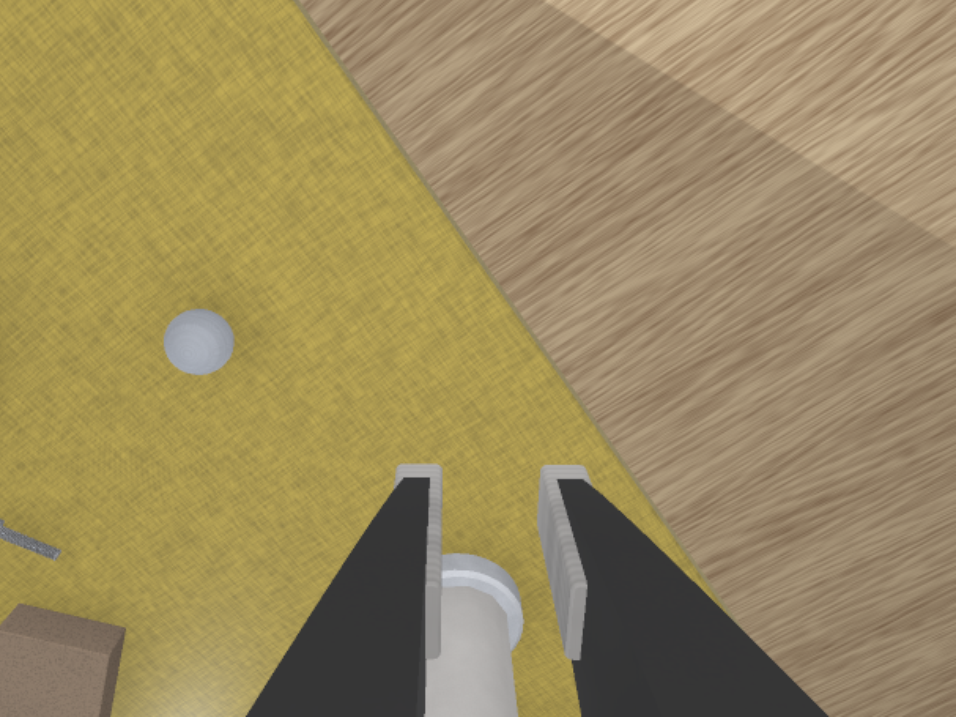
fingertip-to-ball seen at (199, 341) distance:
10.7 in
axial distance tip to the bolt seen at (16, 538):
10.1 in
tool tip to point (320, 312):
10.9 in
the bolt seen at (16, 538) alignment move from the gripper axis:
left 11.6 in, down 7.7 in
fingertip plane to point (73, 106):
10.3 in
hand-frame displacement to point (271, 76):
left 4.0 in, up 3.5 in, forward 10.3 in
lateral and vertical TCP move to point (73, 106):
left 8.2 in, up 2.9 in
